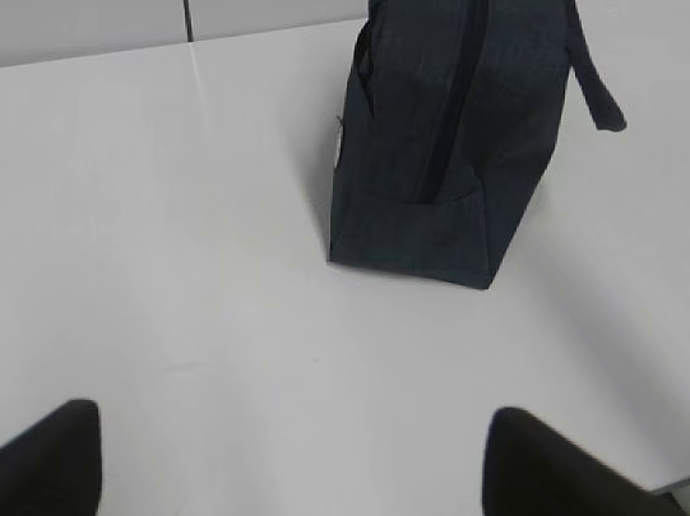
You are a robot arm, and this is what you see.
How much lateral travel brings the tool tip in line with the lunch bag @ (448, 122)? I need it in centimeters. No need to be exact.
Maybe 9 cm right.
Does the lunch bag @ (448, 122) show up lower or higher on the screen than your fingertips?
In the image, the lunch bag @ (448, 122) appears higher than the fingertips.
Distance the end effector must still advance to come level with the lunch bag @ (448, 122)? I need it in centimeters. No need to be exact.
Close to 26 cm.
